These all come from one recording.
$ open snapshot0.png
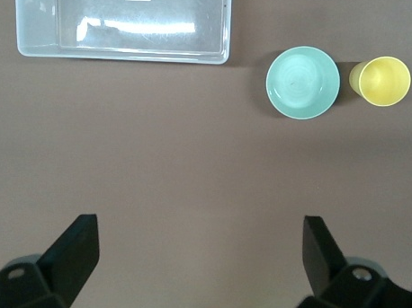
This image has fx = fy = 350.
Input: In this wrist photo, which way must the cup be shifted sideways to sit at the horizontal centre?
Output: Left
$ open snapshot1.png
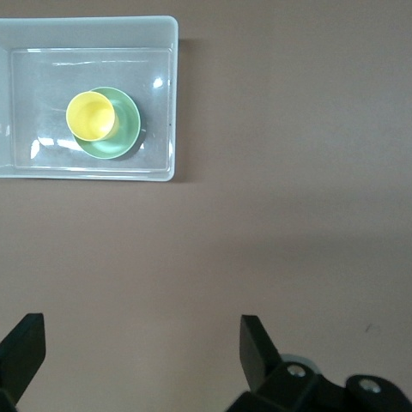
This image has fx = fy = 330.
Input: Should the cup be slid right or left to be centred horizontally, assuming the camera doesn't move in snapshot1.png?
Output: Right
